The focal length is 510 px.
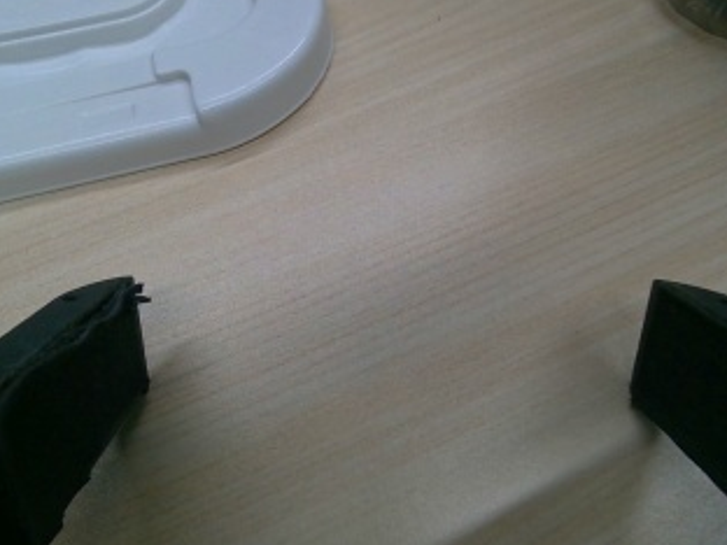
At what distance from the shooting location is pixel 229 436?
0.094 metres

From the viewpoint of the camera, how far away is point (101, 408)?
0.237 ft

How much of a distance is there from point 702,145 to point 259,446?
0.415ft

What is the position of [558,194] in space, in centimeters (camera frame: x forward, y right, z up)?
(12.0, 4.5, 1.8)

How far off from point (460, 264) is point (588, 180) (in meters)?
0.040

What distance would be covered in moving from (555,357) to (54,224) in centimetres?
11.3

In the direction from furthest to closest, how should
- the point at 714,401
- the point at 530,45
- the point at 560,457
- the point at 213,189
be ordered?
the point at 530,45
the point at 213,189
the point at 560,457
the point at 714,401

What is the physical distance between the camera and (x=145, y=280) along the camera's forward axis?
0.107m

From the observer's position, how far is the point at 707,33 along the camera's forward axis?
0.145 m

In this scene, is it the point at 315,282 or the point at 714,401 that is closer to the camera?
the point at 714,401

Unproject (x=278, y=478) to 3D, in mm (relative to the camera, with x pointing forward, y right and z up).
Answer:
(92, -16, -38)

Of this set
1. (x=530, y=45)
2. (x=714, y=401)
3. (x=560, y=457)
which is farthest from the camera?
(x=530, y=45)

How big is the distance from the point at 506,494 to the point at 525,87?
10.0 centimetres

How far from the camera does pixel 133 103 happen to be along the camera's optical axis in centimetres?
11.4

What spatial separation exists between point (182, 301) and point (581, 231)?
0.089 meters

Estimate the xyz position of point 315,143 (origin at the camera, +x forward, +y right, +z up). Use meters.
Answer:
(0.124, -0.012, 0.032)

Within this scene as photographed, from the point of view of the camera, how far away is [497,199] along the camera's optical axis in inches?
4.68

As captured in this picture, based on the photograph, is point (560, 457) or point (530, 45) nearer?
point (560, 457)

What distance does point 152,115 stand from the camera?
0.113m

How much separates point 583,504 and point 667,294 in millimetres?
41

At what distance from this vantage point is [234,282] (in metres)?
0.108

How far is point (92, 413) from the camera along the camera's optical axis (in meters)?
0.070

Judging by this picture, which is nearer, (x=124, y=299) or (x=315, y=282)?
(x=124, y=299)
